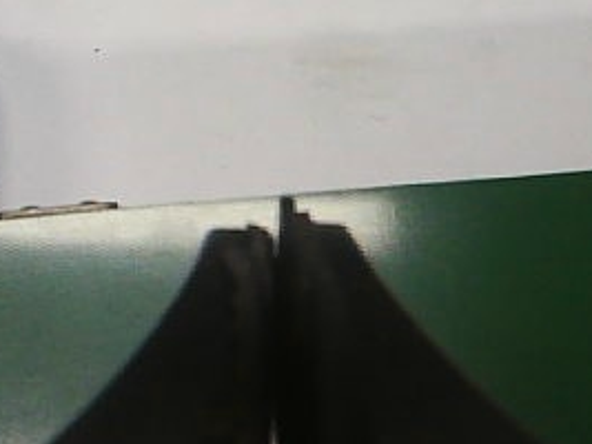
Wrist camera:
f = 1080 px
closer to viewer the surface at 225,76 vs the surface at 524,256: surface at 524,256
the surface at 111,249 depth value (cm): 28.9
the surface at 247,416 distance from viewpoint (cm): 8.1
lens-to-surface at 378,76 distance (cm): 36.8
